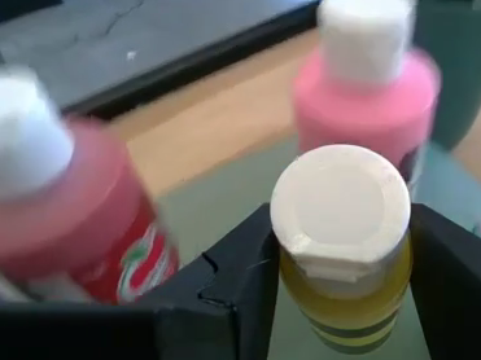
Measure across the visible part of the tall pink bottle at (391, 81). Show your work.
Physical size ≈ 4.4 cm
Endpoints: (309, 60), (437, 93)
Size in pixels = √((437 - 309)² + (93 - 60)²) = 132 px
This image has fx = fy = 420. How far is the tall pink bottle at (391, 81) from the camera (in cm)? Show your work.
Depth = focal length · physical size / size in pixels = 420 · 4.4 / 132 = 14.0 cm
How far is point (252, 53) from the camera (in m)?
0.40
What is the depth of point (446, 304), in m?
0.08
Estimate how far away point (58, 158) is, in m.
0.11
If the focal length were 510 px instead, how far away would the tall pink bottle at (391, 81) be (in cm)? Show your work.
Depth = focal length · physical size / size in pixels = 510 · 4.4 / 132 = 17.0 cm
